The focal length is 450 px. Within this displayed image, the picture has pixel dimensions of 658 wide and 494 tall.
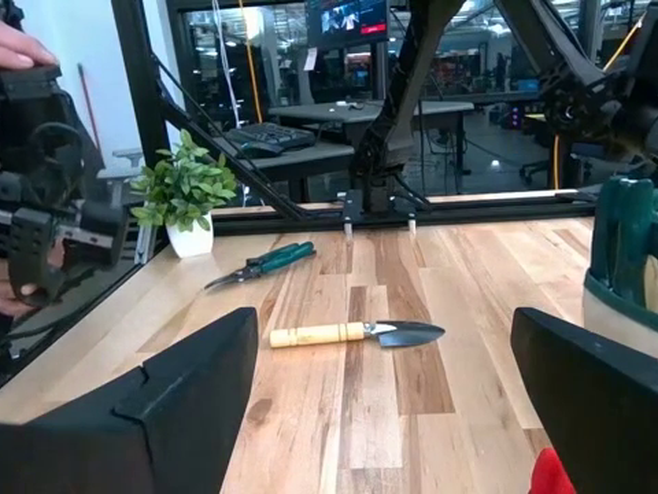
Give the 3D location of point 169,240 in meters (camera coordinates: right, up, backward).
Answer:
(-0.263, 0.010, -0.747)

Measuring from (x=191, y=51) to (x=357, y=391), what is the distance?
392.8 centimetres

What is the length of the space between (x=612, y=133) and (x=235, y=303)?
1.477 feet

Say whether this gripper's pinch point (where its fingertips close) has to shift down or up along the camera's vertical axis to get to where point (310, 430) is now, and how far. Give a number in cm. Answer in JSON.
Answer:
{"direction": "down", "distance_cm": 11.8}

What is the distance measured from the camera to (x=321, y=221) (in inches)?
30.20

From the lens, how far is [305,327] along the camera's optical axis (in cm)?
47.5

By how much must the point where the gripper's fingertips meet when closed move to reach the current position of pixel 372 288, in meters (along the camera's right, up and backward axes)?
(0.037, -0.033, -0.436)

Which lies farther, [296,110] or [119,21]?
[296,110]

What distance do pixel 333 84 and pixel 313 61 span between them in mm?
130

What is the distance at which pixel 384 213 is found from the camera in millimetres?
754

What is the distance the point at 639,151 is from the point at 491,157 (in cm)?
373.1

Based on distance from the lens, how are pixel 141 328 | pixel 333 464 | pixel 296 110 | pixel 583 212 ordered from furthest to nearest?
1. pixel 296 110
2. pixel 583 212
3. pixel 141 328
4. pixel 333 464

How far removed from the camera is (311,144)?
4.187 feet

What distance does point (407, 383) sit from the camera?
0.37 meters

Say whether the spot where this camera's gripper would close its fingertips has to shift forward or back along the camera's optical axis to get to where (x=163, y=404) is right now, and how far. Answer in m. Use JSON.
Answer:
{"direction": "back", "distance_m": 0.045}

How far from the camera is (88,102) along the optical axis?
328.8cm

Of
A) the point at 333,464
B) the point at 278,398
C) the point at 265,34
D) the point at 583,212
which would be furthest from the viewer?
the point at 265,34

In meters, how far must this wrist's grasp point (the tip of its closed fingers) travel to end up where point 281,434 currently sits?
0.26

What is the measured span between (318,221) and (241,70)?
3397 mm

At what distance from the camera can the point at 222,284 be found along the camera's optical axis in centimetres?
59.4

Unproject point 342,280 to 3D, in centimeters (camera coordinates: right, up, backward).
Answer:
(1.7, -4.3, -57.3)

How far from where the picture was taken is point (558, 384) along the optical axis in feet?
0.28

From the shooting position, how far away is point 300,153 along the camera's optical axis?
120.2 centimetres

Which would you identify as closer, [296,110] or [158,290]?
[158,290]

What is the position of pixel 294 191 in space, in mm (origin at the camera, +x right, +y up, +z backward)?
(-92, 149, -1199)
